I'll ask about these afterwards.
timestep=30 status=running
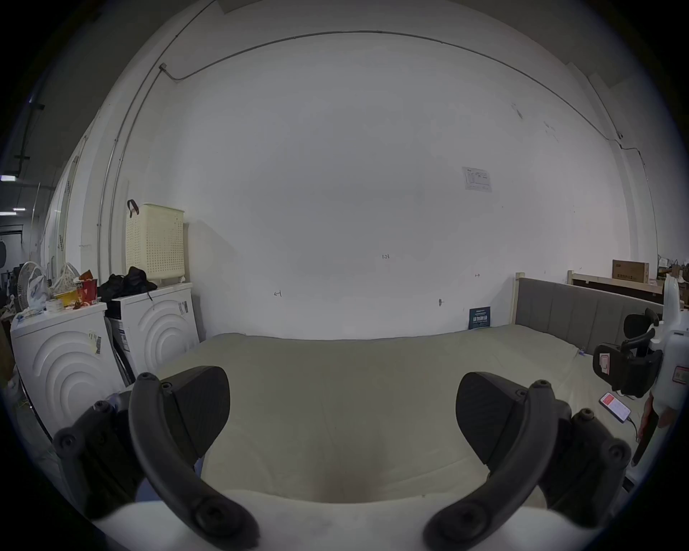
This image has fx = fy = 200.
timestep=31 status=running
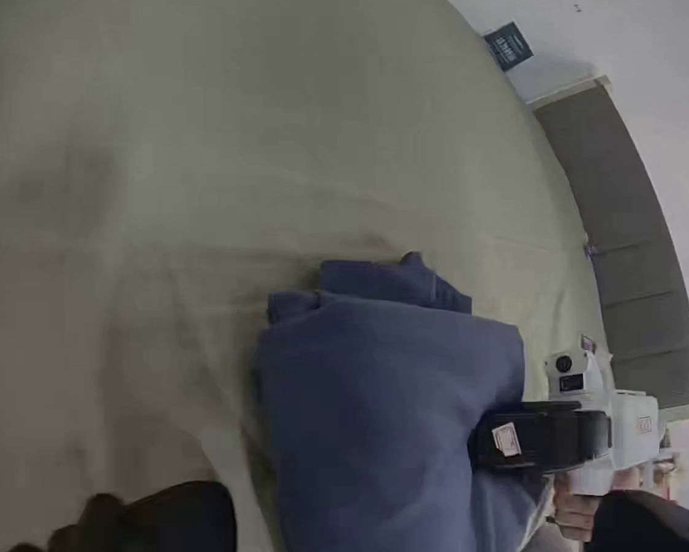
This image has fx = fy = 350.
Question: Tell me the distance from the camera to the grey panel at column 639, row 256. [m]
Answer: 0.740 metres

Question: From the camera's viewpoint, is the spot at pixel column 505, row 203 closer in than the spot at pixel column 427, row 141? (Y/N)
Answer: N

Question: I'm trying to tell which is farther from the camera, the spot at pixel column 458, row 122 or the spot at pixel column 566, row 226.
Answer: the spot at pixel column 566, row 226

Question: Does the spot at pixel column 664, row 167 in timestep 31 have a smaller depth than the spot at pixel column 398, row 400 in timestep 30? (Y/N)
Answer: N

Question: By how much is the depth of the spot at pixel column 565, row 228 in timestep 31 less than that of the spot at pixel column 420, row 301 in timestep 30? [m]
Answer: 0.443 metres

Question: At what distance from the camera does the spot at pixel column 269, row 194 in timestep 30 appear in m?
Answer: 1.108 metres

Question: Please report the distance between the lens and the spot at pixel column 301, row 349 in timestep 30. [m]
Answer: 0.994 metres

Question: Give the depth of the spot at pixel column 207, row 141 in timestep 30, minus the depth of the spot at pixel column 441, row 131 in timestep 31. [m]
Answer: 0.744 metres

